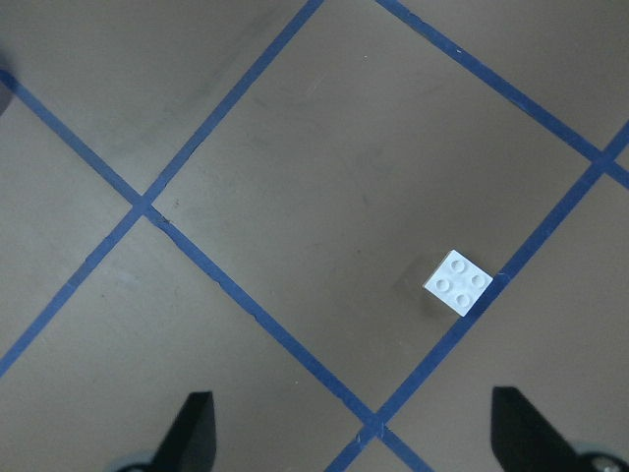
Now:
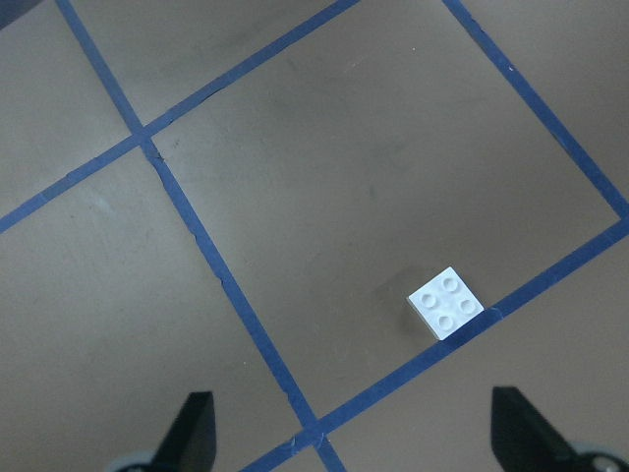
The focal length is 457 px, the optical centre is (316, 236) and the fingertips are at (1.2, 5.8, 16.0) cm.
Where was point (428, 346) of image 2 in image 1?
[453, 323]
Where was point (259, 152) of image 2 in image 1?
[254, 191]
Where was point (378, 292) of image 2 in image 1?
[396, 287]
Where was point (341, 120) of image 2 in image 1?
[318, 141]
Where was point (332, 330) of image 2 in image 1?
[365, 333]
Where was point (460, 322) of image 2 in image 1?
[475, 296]
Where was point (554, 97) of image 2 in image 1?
[504, 67]
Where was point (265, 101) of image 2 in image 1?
[245, 142]
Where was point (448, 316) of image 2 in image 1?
[464, 294]
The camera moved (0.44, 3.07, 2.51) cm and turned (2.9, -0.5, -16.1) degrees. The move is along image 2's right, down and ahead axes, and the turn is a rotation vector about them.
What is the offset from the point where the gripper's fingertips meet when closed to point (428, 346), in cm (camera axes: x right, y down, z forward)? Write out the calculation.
Match in image 1: (453, 323)
Lens distortion: small
Corrected for the turn = (453, 323) rotated by (-2.9, 0.5, 16.1) degrees = (426, 383)
Parallax in y = 383 - 346 = 37 px
Pixels from centre = 383 - 236 = 147 px
Depth = (focal length · move down - pixels from centre · move ahead) / parallax = (457 · 3.07 - 147 · 2.51) / 37 = (1402.99 - 368.97) / 37 = 1034.02 / 37 = 27.9 cm
Right of the camera = (x - centre x) · depth / focal length = (428 - 316) · 27.9 / 457 = 6.8 cm
Down from the camera = (y - centre y) · depth / focal length = (346 - 236) · 27.9 / 457 = 6.7 cm
Offset = (right, down, depth) - fingertips = (6.8, 6.7, 27.9) - (1.2, 5.8, 16.0) = (5.6, 0.9, 11.9) cm
Between the fingers? no
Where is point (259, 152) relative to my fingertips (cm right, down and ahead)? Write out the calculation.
Match in image 1: (254, 191)
Lens distortion: small
Corrected for the turn = (254, 191) rotated by (-2.9, 0.5, 16.1) degrees = (270, 199)
Parallax in y = 199 - 152 = 47 px
Pixels from centre = 199 - 236 = -37 px
Depth = (focal length · move down - pixels from centre · move ahead) / parallax = (457 · 3.07 - (-37) · 2.51) / 47 = (1402.99 - (-92.87)) / 47 = 1495.86 / 47 = 31.8 cm
Right of the camera = (x - centre x) · depth / focal length = (259 - 316) · 31.8 / 457 = -4.0 cm
Down from the camera = (y - centre y) · depth / focal length = (152 - 236) · 31.8 / 457 = -5.8 cm
Offset = (right, down, depth) - fingertips = (-4.0, -5.8, 31.8) - (1.2, 5.8, 16.0) = (-5.2, -11.6, 15.8) cm
Between the fingers? no
